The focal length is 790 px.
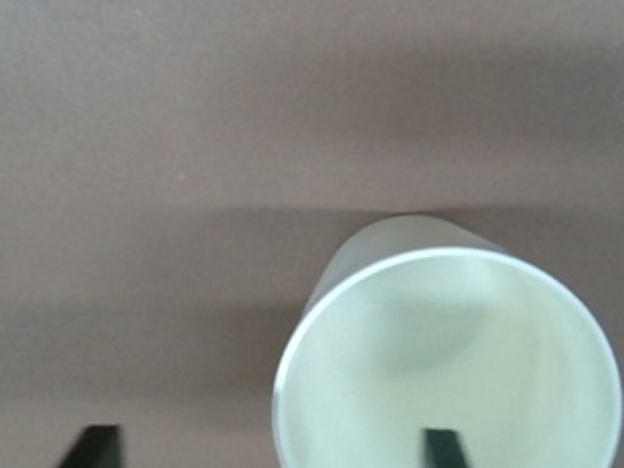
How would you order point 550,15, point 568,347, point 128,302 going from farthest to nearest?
1. point 128,302
2. point 550,15
3. point 568,347

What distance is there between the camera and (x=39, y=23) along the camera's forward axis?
233 mm

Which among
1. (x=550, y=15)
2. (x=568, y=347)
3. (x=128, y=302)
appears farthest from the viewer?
(x=128, y=302)

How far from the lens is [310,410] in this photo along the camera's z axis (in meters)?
0.205

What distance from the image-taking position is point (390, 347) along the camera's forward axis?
254 mm

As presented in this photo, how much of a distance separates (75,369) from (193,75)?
104 millimetres

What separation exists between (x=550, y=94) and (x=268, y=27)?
0.089 meters

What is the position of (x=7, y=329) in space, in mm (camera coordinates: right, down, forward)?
(-99, 31, 256)

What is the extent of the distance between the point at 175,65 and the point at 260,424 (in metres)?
0.120

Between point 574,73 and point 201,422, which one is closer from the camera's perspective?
point 574,73

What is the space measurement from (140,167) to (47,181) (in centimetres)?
3.0

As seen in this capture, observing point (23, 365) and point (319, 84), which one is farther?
point (23, 365)

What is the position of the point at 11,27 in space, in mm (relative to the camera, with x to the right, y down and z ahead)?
(-90, -62, 233)

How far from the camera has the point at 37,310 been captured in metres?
0.255

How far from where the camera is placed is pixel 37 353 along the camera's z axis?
0.258 m

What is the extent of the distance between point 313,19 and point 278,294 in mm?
87

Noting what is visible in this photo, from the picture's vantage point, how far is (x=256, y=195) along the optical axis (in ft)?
0.808

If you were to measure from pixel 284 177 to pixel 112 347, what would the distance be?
0.261 ft

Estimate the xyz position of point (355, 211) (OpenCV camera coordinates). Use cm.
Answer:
(1.4, -0.7, 24.7)

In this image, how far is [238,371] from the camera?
0.854 feet

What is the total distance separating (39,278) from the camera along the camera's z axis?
25.2 cm

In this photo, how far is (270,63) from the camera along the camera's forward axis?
0.236 metres
